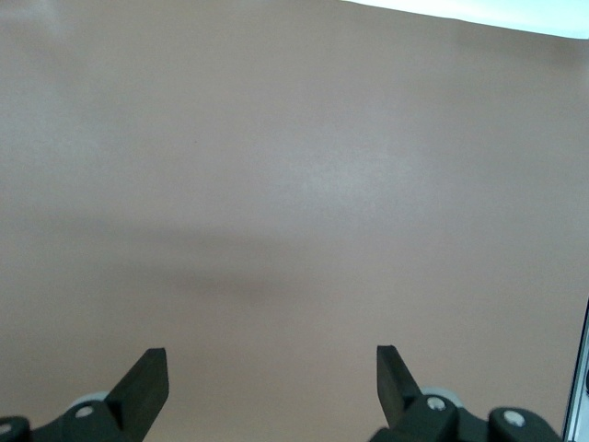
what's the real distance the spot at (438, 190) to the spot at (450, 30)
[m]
~0.286 meters
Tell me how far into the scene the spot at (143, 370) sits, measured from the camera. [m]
~0.130 meters
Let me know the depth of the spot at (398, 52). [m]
~0.633 meters
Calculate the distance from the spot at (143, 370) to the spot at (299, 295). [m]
~0.534 meters
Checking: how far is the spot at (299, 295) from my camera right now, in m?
~0.655 meters
